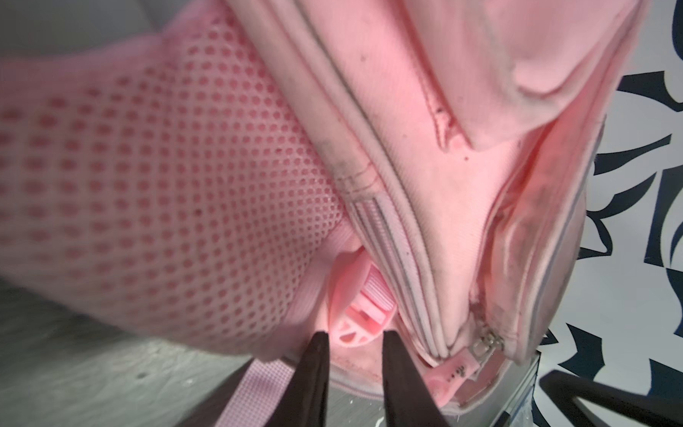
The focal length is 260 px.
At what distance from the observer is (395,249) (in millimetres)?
90

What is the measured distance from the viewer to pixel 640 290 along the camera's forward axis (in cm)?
46.6

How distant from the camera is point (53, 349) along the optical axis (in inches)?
3.26

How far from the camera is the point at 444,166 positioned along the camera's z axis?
0.078 m

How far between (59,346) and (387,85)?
0.395 ft

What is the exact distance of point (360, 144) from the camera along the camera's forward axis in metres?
0.070

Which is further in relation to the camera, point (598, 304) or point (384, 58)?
point (598, 304)

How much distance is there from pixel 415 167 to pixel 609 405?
168mm

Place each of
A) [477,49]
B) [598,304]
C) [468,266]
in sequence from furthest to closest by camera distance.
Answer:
[598,304] > [468,266] > [477,49]

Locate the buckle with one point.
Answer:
(361, 300)

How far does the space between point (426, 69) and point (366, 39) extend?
0.018 m

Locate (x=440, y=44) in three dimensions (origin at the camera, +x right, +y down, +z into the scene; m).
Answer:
(0.023, -0.037, 0.058)

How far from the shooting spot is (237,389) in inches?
4.88

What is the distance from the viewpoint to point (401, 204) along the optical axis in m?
0.080

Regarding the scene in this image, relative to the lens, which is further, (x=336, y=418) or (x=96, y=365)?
(x=336, y=418)

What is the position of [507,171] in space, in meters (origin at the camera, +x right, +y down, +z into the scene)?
(0.063, -0.015, 0.094)

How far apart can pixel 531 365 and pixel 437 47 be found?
0.744 meters

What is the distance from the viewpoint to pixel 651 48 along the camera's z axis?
43.2cm
